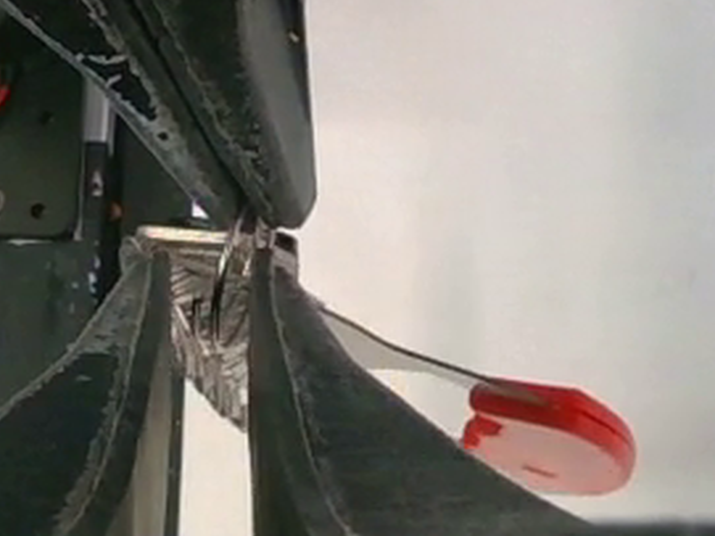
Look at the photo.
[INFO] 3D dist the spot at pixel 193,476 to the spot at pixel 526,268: 0.156 m
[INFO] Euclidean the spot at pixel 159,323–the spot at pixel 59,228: 0.343 m
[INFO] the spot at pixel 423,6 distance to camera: 0.497 m
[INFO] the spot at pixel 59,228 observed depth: 0.446 m
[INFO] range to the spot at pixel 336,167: 0.477 m
